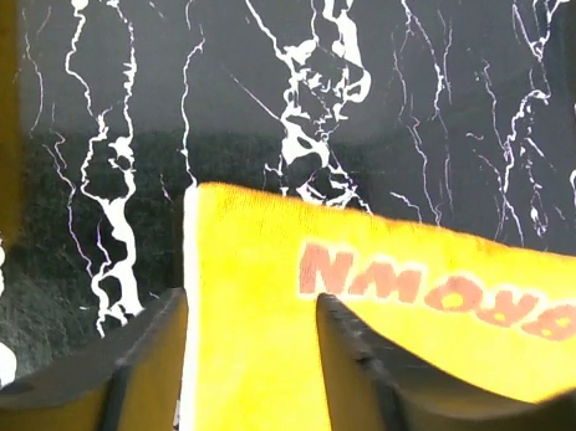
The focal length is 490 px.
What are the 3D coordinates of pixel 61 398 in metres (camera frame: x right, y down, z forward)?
(-0.031, 0.025, 0.064)

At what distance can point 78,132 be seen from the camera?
0.21 meters

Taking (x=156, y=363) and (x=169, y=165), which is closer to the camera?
(x=156, y=363)

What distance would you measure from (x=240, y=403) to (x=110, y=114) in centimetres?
14.7

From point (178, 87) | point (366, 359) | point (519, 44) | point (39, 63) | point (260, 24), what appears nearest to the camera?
point (366, 359)

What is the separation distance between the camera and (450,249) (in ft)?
0.83

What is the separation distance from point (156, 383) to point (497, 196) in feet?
0.88

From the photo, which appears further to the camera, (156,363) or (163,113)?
(163,113)

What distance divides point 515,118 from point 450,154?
0.06 m

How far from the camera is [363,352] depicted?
9.6cm

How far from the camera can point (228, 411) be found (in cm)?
21.9

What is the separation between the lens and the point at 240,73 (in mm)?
250

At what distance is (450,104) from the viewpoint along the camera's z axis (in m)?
0.31

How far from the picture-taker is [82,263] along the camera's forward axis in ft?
0.69

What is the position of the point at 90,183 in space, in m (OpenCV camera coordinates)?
(-0.089, -0.015, 0.214)

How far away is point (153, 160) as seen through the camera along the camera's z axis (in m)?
0.23

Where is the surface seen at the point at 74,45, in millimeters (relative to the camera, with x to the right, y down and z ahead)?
(-97, -77, 218)

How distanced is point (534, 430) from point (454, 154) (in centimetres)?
27.9

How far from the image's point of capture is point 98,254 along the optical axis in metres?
0.21

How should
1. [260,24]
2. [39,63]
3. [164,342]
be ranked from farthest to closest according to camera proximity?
[260,24]
[39,63]
[164,342]

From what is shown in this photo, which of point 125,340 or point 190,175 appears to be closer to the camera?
point 125,340

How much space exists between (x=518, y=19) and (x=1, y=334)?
357 millimetres

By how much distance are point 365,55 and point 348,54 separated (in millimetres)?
11
